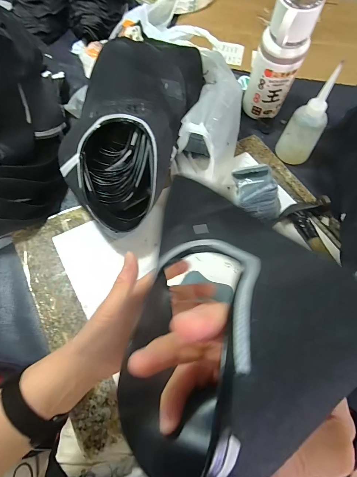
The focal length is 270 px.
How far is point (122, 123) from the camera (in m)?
0.380
